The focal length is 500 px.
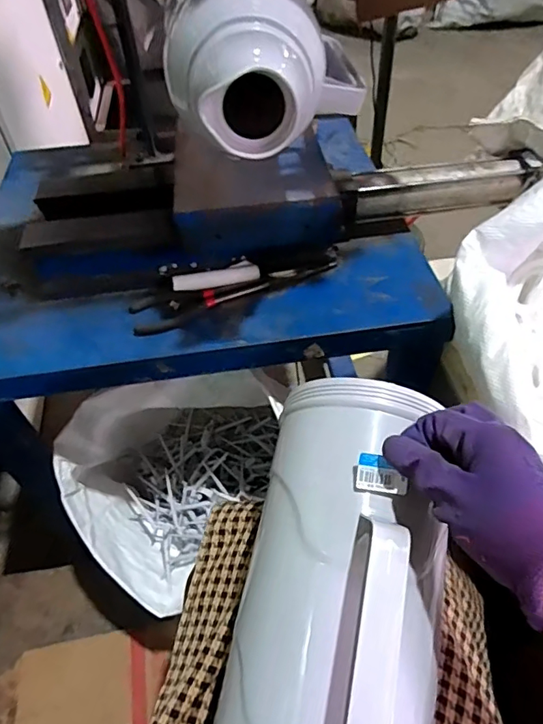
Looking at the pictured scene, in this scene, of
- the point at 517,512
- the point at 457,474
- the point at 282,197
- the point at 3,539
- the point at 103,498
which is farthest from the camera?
the point at 3,539

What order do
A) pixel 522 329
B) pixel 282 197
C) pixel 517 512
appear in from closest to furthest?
1. pixel 517 512
2. pixel 522 329
3. pixel 282 197

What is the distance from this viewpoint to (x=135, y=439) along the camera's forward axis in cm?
98.5

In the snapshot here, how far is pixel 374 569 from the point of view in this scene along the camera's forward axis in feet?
0.942

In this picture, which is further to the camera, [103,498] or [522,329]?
[103,498]

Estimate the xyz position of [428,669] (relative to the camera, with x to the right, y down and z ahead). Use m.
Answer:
(0.107, 0.210, 0.330)

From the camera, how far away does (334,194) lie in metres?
0.604

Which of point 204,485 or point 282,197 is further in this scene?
point 204,485

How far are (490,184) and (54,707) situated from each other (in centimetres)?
105.4

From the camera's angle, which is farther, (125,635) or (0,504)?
(0,504)

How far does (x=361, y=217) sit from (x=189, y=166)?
243 millimetres

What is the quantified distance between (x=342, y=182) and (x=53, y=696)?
925 mm

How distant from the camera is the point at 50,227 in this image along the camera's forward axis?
2.102 feet

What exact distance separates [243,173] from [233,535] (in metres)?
0.446

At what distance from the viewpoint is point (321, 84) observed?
466 millimetres

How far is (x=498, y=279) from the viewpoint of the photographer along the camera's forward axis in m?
0.493

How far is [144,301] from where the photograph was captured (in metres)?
0.656

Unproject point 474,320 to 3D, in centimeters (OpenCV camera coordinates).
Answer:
(19.0, -3.8, 46.6)

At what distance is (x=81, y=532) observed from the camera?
2.325 feet

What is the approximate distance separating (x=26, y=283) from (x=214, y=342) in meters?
0.297

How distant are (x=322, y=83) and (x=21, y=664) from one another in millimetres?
983

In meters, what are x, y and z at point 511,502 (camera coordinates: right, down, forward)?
(0.133, 0.078, 0.271)

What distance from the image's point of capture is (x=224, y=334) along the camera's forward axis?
2.018ft
